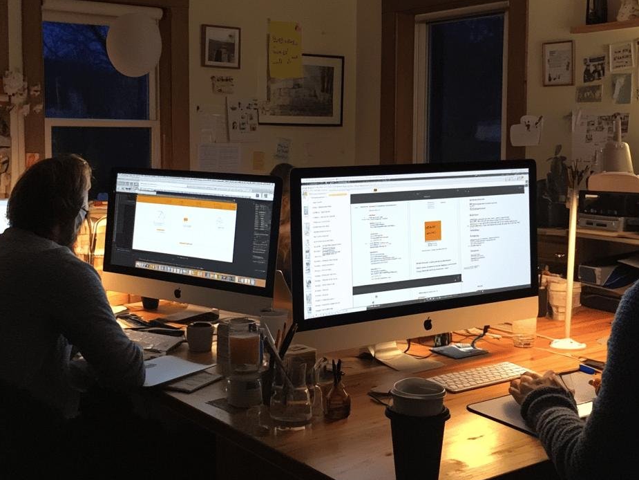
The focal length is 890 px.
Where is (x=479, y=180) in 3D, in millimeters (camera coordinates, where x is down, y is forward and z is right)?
(-146, 2209, 395)

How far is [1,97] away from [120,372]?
2472 mm

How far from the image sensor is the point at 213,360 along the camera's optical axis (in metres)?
2.30

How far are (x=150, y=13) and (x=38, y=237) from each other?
2687 millimetres

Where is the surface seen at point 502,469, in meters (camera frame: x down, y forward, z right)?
(0.40, 1.55, 0.32)

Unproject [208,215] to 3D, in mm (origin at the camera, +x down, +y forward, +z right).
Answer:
(-72, 2608, -328)

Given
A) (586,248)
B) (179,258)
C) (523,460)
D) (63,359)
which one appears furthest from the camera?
(586,248)

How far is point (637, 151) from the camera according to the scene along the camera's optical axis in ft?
12.2

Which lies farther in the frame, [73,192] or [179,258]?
[179,258]

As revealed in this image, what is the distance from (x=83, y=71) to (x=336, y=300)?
2.95 m

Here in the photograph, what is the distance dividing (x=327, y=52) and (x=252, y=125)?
69 centimetres

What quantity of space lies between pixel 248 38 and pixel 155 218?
2307mm

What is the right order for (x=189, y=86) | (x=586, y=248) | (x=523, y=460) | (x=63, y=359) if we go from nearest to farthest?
(x=523, y=460)
(x=63, y=359)
(x=586, y=248)
(x=189, y=86)

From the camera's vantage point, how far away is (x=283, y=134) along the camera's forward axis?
4.98m

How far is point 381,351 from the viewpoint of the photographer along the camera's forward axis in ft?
7.43

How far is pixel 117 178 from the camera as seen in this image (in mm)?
2803

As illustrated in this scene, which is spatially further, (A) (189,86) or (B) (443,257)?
(A) (189,86)

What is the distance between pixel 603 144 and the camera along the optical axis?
152 inches

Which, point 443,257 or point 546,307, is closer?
point 443,257

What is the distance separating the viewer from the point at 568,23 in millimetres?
4028

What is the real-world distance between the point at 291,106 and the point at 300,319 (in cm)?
320

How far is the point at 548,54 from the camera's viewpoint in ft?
13.5

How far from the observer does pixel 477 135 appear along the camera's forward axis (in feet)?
16.2
